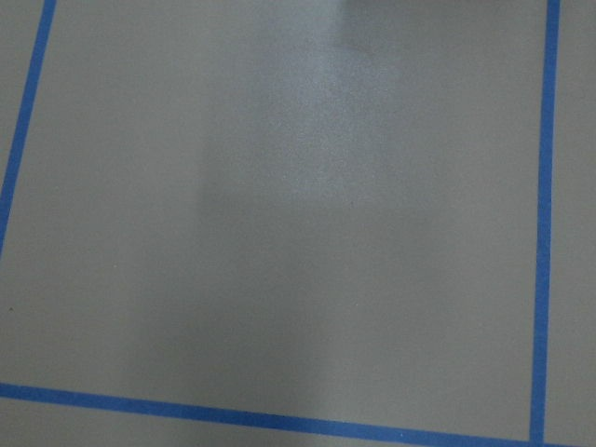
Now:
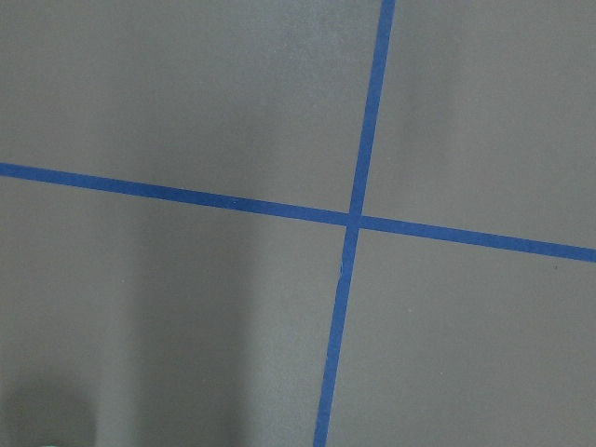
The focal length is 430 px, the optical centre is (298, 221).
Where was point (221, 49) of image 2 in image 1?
[376, 268]
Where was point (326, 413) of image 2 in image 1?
out of view
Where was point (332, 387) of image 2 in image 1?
out of view
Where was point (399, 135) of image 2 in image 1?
[574, 351]
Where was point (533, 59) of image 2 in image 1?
out of view
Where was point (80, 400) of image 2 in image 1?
out of view
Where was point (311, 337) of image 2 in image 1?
out of view
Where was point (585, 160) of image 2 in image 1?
out of view
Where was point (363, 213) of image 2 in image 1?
[546, 441]
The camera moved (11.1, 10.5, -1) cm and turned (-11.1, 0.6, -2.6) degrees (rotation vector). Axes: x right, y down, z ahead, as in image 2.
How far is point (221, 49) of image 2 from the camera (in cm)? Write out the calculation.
Match in image 1: (376, 268)
Lens distortion: small
With the camera's turn undone = (376, 268) rotated by (11.1, -0.6, 2.6) degrees = (371, 188)
Disparity in x = 371 - 221 = 150 px
Pixels from centre = 371 - 298 = 73 px
Depth = (focal length * move right - pixels from centre * move ahead) / disparity = (430 * 11.1 - 73 * (-1)) / 150 = (4773 - (-73)) / 150 = 4846 / 150 = 32.3 cm
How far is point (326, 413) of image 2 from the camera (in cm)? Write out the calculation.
Match in image 1: out of view, so can't triangulate
Estimated depth ≈ 33.7 cm
